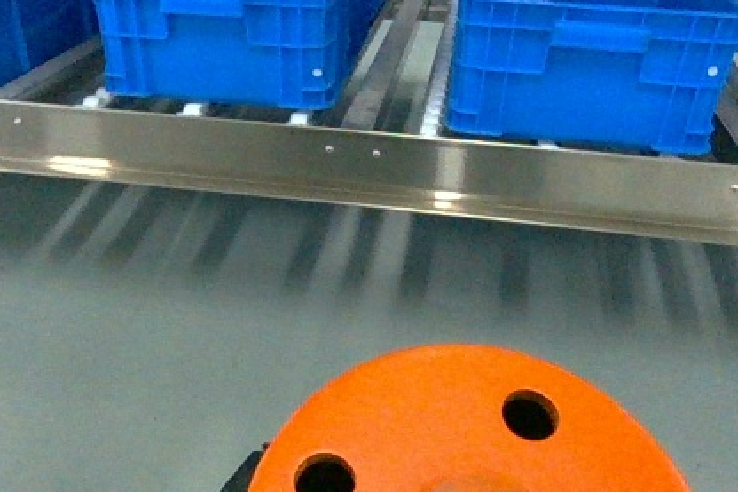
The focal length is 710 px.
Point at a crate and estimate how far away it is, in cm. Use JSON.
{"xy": [593, 43], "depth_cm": 77.1}
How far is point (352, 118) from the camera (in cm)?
86.2
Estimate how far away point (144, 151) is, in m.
0.895
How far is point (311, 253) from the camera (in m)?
1.245
